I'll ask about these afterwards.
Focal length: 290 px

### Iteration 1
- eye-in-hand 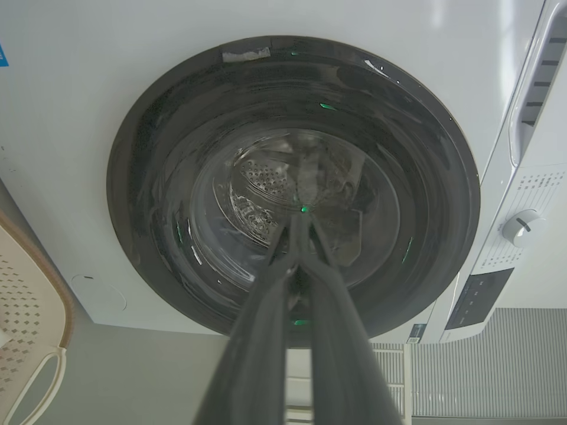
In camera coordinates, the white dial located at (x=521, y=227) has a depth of 0.397 m.
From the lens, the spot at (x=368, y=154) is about 0.350 m away.

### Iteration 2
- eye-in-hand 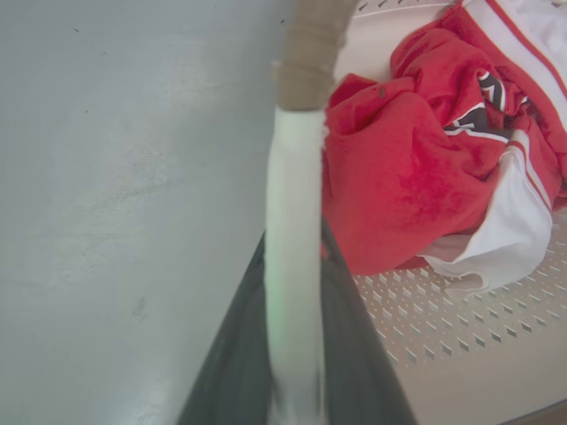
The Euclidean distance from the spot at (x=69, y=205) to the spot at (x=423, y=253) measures 0.276 m.
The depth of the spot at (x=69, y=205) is 0.233 m.
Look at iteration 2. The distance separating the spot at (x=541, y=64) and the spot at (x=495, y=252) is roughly 0.131 m.

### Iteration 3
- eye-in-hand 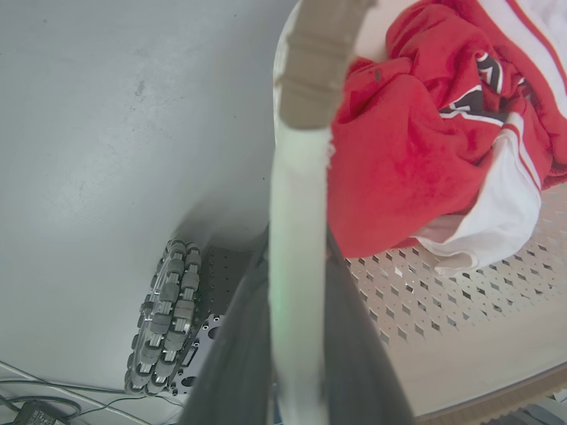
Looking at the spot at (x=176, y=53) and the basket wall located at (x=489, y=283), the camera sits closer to the basket wall located at (x=489, y=283).
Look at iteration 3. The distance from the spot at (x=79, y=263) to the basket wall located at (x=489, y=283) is 0.565 m.
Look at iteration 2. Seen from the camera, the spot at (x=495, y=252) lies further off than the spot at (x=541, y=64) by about 0.040 m.
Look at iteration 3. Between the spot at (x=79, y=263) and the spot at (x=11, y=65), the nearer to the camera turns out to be the spot at (x=11, y=65).
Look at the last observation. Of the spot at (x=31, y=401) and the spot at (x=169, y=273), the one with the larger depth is the spot at (x=31, y=401).
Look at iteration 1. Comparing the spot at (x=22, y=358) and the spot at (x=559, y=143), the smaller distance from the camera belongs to the spot at (x=559, y=143).
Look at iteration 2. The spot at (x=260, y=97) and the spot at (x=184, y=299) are 0.187 m apart.
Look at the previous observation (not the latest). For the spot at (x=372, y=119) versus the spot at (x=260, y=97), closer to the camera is the spot at (x=372, y=119).
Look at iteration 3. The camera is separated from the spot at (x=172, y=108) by 0.395 m.
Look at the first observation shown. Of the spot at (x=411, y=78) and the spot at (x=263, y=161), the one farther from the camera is the spot at (x=263, y=161).
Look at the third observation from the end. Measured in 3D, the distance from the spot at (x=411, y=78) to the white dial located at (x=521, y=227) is 0.296 m.
